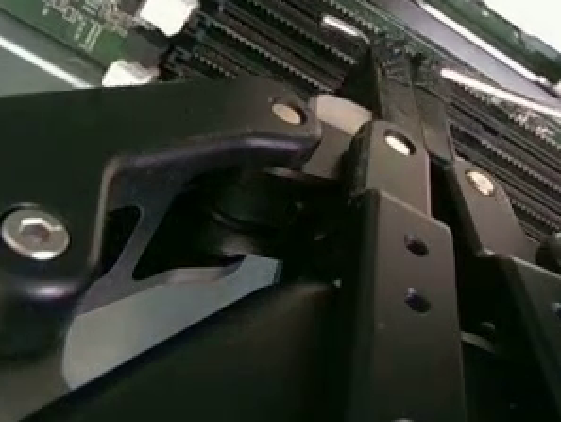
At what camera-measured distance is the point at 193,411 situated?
68 millimetres

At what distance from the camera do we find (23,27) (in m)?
0.177

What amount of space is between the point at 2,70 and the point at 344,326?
0.121 metres

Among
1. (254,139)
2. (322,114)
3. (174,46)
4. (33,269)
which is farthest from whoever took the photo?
(174,46)

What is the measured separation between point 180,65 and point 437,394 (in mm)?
112

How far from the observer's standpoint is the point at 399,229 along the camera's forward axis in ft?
0.306

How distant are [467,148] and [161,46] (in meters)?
0.076

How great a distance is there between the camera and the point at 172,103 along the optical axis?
100mm

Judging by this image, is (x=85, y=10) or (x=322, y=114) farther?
(x=85, y=10)

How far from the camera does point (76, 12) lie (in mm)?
173

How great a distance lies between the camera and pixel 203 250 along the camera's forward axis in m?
0.109

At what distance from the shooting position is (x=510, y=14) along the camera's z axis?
14.6 cm

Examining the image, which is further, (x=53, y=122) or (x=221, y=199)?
(x=221, y=199)

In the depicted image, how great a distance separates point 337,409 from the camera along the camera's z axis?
6.8 centimetres

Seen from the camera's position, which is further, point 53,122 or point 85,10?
point 85,10

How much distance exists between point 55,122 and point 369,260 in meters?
0.039

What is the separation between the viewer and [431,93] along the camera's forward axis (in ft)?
0.476

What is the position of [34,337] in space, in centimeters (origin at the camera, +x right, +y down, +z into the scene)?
(-2.2, 1.1, 7.2)

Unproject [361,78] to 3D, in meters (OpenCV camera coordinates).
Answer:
(0.016, -0.027, 0.148)

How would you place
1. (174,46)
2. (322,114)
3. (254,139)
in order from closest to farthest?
(254,139)
(322,114)
(174,46)

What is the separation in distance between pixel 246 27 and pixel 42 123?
84 millimetres

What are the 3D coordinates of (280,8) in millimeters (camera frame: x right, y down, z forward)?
(0, -44, 160)

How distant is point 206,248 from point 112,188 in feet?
0.088
